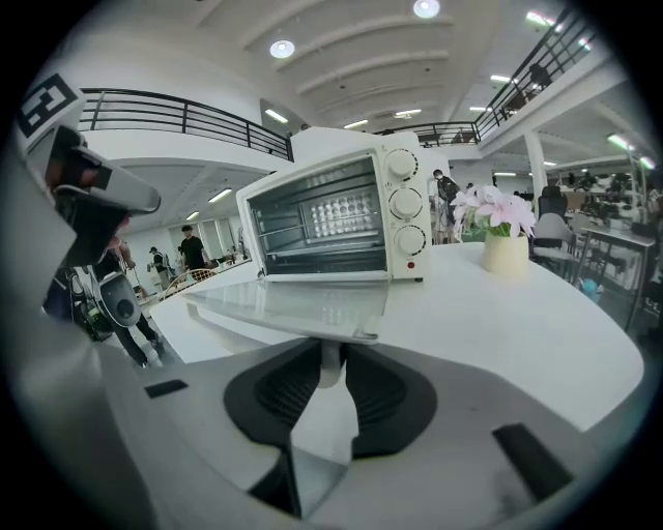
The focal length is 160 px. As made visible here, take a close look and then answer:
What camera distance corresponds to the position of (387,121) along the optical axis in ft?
20.594

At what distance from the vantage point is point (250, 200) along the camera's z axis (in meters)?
0.372

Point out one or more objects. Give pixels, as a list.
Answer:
- door handle (329,375)

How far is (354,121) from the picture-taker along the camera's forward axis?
645.5cm

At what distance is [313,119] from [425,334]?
8.084 m

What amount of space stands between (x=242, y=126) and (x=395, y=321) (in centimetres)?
462.9

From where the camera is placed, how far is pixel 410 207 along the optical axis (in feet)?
0.753

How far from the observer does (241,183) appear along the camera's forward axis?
4176 mm

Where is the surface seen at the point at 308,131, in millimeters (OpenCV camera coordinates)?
(-717, -3800, 3827)

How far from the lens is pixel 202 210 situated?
516.4cm

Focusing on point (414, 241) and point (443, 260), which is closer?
point (414, 241)

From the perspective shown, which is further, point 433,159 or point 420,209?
point 433,159

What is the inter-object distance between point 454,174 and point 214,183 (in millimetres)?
8175

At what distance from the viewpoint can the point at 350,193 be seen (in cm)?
49.9

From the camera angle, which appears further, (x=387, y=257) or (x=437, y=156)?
(x=437, y=156)

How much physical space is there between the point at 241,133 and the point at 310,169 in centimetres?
422.8

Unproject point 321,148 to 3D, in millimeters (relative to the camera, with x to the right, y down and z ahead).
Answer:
(-302, -3146, 3841)

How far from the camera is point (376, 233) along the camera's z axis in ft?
1.602
